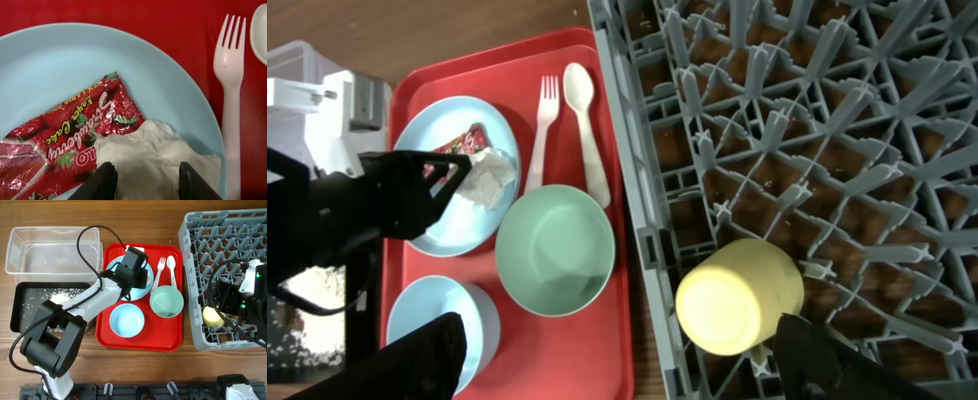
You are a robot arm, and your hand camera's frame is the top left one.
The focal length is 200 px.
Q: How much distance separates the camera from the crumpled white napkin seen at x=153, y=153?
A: 11.3cm
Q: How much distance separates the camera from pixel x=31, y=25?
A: 14.9cm
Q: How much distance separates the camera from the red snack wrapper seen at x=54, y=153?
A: 12.1cm
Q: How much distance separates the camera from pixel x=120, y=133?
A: 12.5cm
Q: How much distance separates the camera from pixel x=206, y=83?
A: 15.4cm
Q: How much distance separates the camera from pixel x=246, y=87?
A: 15.9cm
